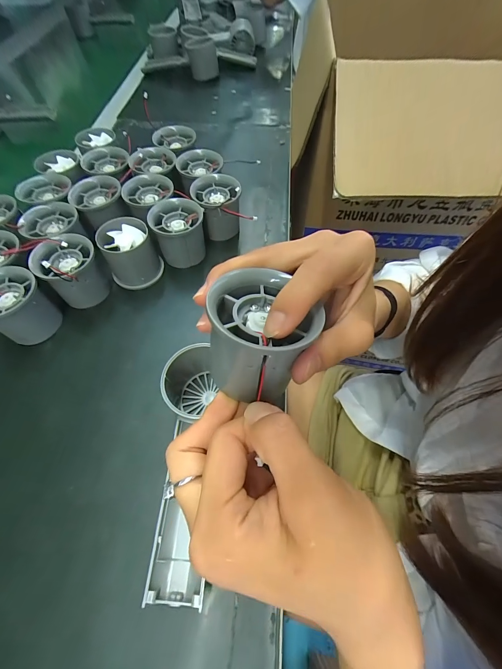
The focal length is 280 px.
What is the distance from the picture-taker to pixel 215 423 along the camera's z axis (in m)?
0.142

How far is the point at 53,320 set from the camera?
273 mm

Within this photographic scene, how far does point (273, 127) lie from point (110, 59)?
636mm

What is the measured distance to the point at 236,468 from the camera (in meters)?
0.114

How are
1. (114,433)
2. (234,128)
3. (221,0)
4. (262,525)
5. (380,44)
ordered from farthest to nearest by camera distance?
(221,0) > (380,44) > (234,128) > (114,433) > (262,525)

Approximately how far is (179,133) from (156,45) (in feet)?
1.451

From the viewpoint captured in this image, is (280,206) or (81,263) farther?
(280,206)

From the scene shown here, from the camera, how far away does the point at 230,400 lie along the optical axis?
0.152 m

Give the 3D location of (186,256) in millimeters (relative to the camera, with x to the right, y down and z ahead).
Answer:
(-71, -87, 316)

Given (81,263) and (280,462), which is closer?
(280,462)

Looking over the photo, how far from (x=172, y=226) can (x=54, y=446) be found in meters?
0.228

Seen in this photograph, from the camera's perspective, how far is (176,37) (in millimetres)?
574

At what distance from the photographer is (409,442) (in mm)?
309

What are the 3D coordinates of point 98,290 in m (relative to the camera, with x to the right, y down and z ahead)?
(-0.155, -0.045, 0.289)

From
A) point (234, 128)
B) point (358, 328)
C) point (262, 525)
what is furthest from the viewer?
point (234, 128)

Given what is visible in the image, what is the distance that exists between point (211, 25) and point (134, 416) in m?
0.858

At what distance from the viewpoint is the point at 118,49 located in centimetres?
73.7

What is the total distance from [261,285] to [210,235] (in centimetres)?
21.4

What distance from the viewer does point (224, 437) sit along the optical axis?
121mm

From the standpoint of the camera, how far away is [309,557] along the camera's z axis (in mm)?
93

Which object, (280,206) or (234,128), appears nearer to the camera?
(280,206)

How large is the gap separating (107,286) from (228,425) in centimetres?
24.5

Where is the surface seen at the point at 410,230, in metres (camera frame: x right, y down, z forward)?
(0.278, -0.181, 0.497)
